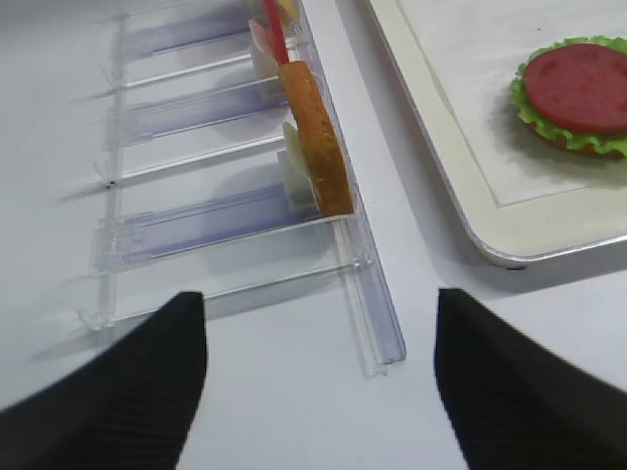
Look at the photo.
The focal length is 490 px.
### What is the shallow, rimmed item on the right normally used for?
Holding or carrying food

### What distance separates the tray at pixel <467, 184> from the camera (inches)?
approximately 13.0 inches

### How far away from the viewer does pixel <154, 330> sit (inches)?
approximately 3.8 inches

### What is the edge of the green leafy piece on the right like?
Ruffled and frilly

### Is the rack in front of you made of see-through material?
Yes, it's clear

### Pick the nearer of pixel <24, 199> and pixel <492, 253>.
pixel <492, 253>

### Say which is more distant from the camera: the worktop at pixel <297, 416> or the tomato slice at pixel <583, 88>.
the tomato slice

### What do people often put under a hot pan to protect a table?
A trivet

